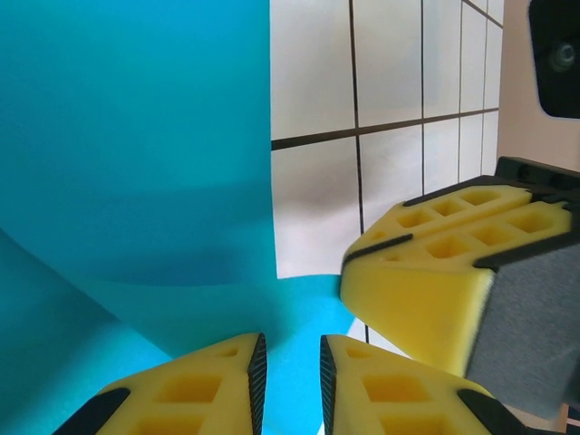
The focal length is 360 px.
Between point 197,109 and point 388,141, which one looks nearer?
point 197,109

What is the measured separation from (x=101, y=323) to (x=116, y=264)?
1.7 centimetres

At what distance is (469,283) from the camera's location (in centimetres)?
8.6

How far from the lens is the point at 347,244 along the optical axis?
0.642ft

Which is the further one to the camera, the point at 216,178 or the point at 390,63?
the point at 390,63

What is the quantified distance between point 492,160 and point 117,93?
497mm

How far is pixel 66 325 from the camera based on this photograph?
0.090 metres

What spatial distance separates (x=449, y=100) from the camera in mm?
309

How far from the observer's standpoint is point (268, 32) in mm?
134

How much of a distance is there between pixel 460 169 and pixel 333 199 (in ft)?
0.769

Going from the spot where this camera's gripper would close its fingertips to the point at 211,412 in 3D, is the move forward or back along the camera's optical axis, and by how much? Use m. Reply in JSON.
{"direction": "back", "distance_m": 0.036}

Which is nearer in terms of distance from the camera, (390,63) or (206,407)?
(206,407)

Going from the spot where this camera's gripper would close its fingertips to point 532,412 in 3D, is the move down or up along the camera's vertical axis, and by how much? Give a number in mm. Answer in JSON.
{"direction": "down", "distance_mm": 21}

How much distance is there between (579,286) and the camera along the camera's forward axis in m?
0.087

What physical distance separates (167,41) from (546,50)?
0.123 metres

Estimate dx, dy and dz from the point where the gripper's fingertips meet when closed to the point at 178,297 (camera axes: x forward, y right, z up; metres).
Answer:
(0.019, -0.036, 0.010)

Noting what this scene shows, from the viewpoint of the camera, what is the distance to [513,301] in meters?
0.087

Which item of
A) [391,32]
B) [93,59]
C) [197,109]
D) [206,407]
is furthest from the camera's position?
[391,32]

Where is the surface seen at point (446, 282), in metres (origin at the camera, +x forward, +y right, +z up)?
(0.090, 0.040, -0.016)

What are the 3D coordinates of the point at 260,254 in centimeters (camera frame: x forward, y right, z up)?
(14.2, -1.1, -1.4)

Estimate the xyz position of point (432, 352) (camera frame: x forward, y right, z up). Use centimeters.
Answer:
(9.6, 3.9, -3.6)

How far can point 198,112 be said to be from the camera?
11.4 centimetres

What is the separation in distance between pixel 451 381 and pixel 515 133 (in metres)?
0.570

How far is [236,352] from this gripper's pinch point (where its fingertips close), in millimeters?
20

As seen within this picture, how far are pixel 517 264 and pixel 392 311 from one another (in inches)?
1.33

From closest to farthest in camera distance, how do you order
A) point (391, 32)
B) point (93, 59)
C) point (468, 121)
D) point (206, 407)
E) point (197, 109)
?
point (206, 407)
point (93, 59)
point (197, 109)
point (391, 32)
point (468, 121)

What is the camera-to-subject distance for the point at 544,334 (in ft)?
0.300
